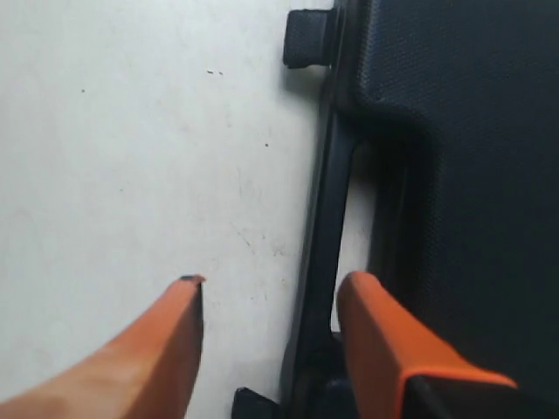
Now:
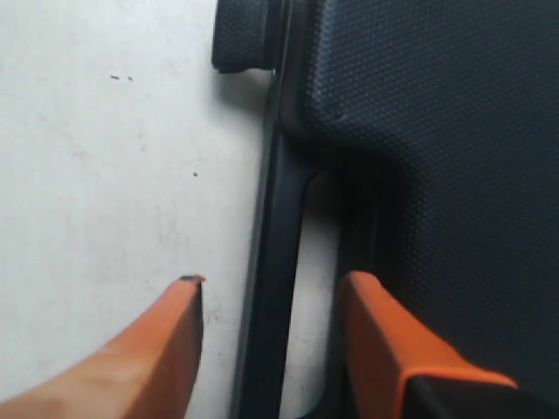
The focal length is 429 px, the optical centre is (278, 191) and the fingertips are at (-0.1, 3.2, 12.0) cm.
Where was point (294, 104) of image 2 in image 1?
[346, 90]
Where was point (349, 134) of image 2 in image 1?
[386, 112]
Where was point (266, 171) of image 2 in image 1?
[323, 143]
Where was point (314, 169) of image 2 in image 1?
[357, 139]
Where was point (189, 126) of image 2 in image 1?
[263, 108]
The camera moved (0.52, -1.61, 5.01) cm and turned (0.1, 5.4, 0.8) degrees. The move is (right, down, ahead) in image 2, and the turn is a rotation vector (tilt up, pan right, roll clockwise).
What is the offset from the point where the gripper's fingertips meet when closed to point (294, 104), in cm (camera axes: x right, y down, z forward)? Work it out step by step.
In image 1: (346, 90)
Lens distortion: small, but the shift is too small to rely on once the turn is undone
Estimated depth ≈ 13.2 cm
Right of the camera = (x − centre x) × depth ÷ focal length = (294 − 278) × 13.2 ÷ 429 = 0.5 cm
Down from the camera = (y − centre y) × depth ÷ focal length = (104 − 191) × 13.2 ÷ 429 = -2.7 cm
Offset = (right, down, depth) − fingertips = (0.5, -2.7, 13.2) − (-0.1, 3.2, 12.0) = (0.6, -5.9, 1.2) cm
Between the fingers? no
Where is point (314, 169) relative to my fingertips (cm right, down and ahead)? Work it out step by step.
In image 1: (357, 139)
Lens distortion: small
Without the rotation = (357, 139) rotated by (-0.1, -5.4, -0.8) degrees = (315, 140)
Disparity in y = 140 − 169 = -29 px
Pixels from centre = 140 − 191 = -51 px
Depth = (focal length × move down − pixels from centre × move ahead) ÷ disparity = (429 × (-1.61) − (-51) × 5.01) ÷ (-29) = (-690.69 − (-255.51)) ÷ (-29) = -435.18 ÷ (-29) = 15.0 cm
Right of the camera = (x − centre x) × depth ÷ focal length = (314 − 278) × 15.0 ÷ 429 = 1.3 cm
Down from the camera = (y − centre y) × depth ÷ focal length = (169 − 191) × 15.0 ÷ 429 = -0.8 cm
Offset = (right, down, depth) − fingertips = (1.3, -0.8, 15.0) − (-0.1, 3.2, 12.0) = (1.4, -4.0, 3.0) cm
Between the fingers? no
